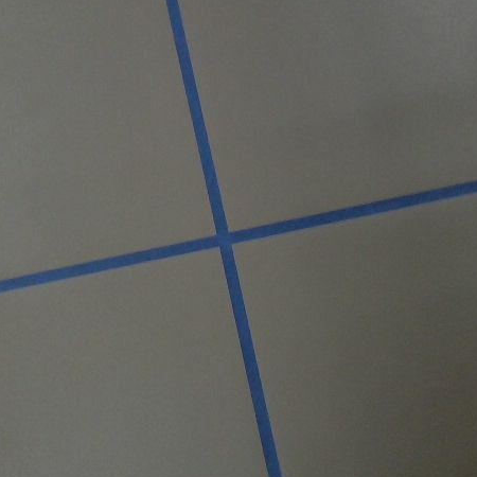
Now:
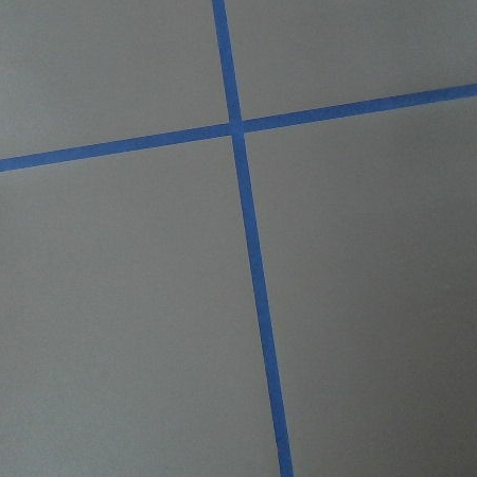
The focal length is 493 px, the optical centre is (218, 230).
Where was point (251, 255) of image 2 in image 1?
[247, 366]
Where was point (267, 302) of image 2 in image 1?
[266, 413]
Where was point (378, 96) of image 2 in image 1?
[359, 203]
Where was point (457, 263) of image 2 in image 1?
[449, 362]
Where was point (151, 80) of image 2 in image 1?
[138, 197]
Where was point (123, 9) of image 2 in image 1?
[108, 130]
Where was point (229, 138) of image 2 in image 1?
[217, 249]
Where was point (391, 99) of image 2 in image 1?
[372, 204]
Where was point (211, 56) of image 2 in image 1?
[195, 172]
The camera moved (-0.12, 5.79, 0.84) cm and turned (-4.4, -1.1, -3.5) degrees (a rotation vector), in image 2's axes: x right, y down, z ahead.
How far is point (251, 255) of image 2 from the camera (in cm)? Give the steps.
Same point in image 1: (247, 366)
Lens distortion: small
Corrected for the turn = (247, 366) rotated by (4.4, 1.1, 3.5) degrees = (249, 328)
Parallax in y = 328 - 255 = 73 px
Pixels from centre = 328 - 230 = 98 px
Depth = (focal length * move down - pixels from centre * move ahead) / parallax = (493 * 5.79 - 98 * 0.84) / 73 = (2854.47 - 82.32) / 73 = 2772.15 / 73 = 38.0 cm
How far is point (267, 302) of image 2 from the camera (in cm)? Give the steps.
Same point in image 1: (266, 413)
Lens distortion: small
Corrected for the turn = (266, 413) rotated by (4.4, 1.1, 3.5) degrees = (264, 374)
Parallax in y = 374 - 302 = 72 px
Pixels from centre = 374 - 230 = 144 px
Depth = (focal length * move down - pixels from centre * move ahead) / parallax = (493 * 5.79 - 144 * 0.84) / 72 = (2854.47 - 120.96) / 72 = 2733.51 / 72 = 38.0 cm
